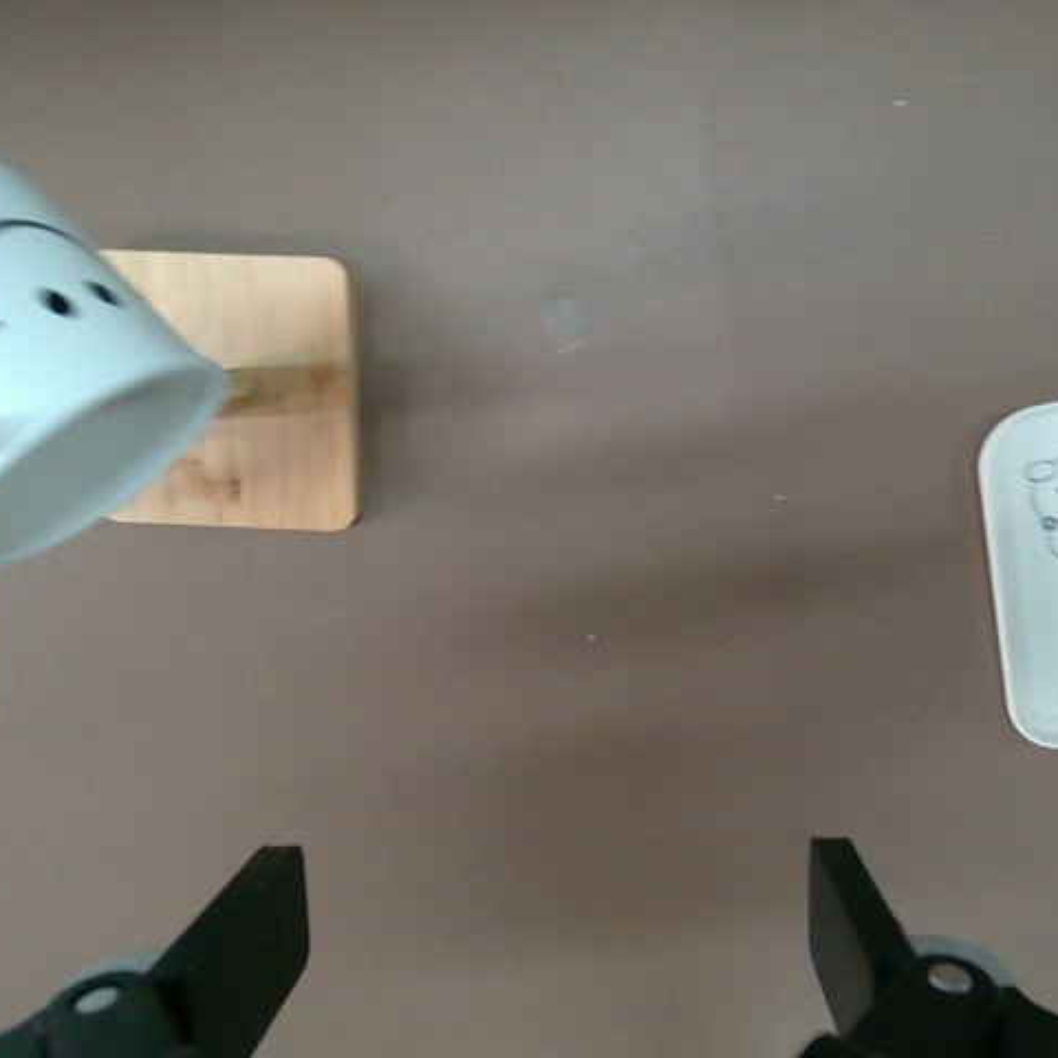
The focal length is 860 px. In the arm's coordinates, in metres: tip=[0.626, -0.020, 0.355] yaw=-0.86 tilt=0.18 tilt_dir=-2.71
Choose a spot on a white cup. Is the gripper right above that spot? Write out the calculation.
White cup: at (54, 395)
Spot straight below the gripper: (630, 484)
Error right in the image: about -0.145 m
Error up in the image: about 0.084 m
Image right, in the arm's axes = (cos(yaw), sin(yaw)) = (cos(-0.86), sin(-0.86)) = (0.652, -0.758)
Image up, in the arm's axes = (-sin(yaw), cos(yaw)) = (0.758, 0.652)
Move = error right * image right + error up * image up = -0.145 * (0.652, -0.758) + 0.084 * (0.758, 0.652) = (-0.031, 0.165) m
Target = tip + move = (0.626, -0.020) + (-0.031, 0.165) = (0.595, 0.145) m
Distance to move = sqrt((-0.031)^2 + 0.165^2) = 0.168 m
Lined up (within 0.02 m)? 0.168 >= 0.02, so no
